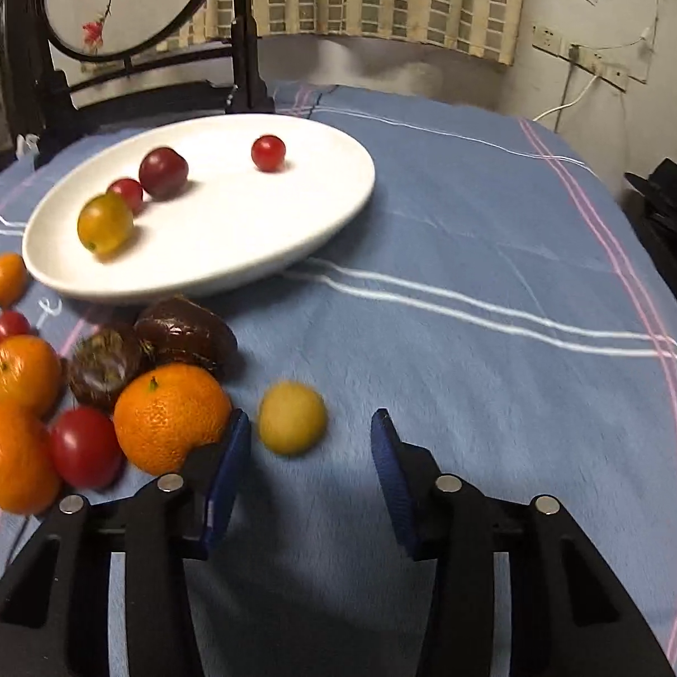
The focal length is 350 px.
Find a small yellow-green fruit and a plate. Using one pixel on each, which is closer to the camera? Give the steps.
Small yellow-green fruit: at (291, 410), depth: about 11.5 cm
Plate: at (238, 223), depth: about 21.3 cm
Compare the depths: 11.5 < 21.3
Answer: small yellow-green fruit
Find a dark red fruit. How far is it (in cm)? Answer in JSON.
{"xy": [164, 170], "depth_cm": 21.4}
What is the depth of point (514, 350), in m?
0.153
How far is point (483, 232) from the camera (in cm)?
21.6
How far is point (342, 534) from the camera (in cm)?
10.5
